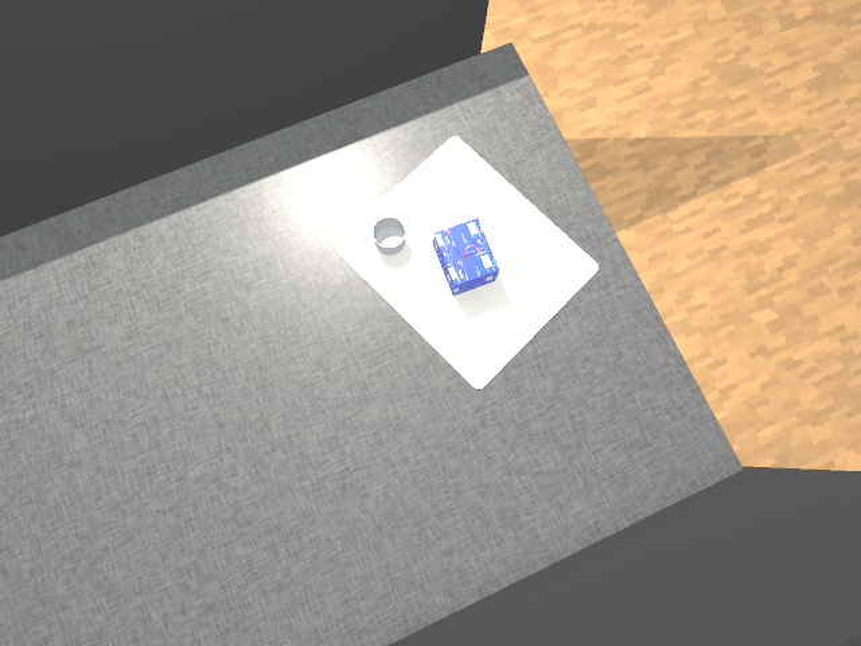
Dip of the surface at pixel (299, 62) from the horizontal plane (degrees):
90
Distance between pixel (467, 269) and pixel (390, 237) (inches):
6.7
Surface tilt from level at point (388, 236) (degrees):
1
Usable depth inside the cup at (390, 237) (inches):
1.6
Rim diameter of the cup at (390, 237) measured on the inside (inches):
2.2
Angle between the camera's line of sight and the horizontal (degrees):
77
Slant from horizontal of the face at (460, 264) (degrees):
0
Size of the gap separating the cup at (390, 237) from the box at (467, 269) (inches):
2.0
